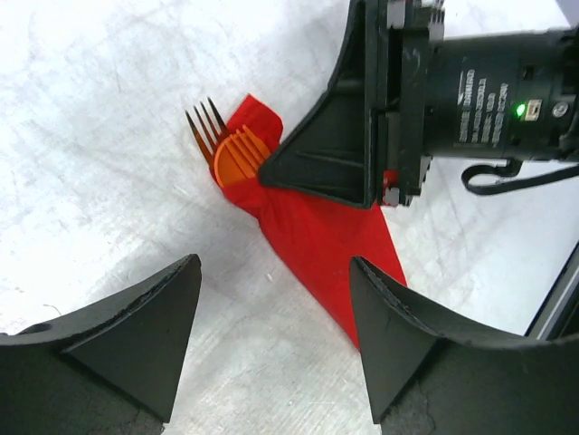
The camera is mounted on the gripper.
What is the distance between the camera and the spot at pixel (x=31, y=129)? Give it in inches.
8.0
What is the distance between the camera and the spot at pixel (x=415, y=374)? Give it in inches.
2.9
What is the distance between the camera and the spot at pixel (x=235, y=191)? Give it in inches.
9.2
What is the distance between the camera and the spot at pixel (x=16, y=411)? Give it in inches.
2.1
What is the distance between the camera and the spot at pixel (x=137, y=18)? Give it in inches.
9.1
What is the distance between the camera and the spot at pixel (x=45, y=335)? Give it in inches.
2.6
